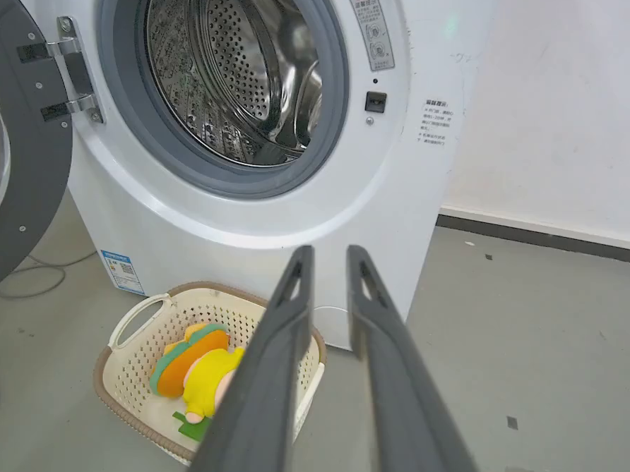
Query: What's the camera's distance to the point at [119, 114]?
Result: ~50.2 cm.
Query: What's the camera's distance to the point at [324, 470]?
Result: ~51.2 cm.
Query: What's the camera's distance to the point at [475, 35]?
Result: ~30.8 cm.
